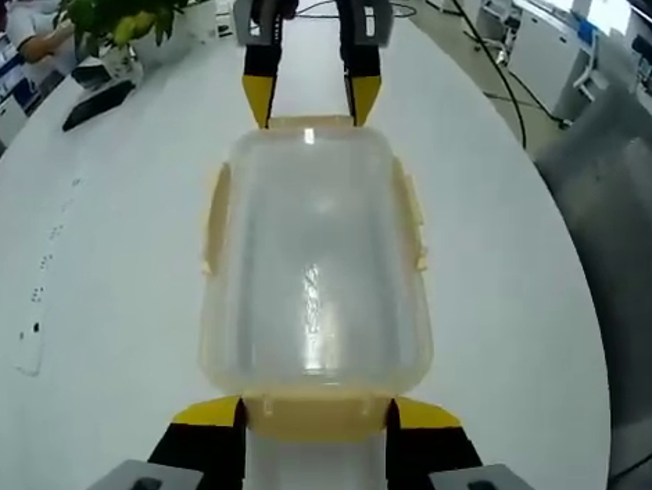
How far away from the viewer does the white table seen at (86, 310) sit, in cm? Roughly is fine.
roughly 20 cm
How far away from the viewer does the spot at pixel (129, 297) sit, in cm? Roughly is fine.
roughly 21 cm
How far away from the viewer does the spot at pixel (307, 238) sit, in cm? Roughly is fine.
roughly 22 cm
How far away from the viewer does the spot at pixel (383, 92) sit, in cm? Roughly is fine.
roughly 35 cm
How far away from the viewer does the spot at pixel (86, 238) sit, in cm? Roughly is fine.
roughly 25 cm
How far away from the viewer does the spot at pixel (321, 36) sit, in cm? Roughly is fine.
roughly 48 cm
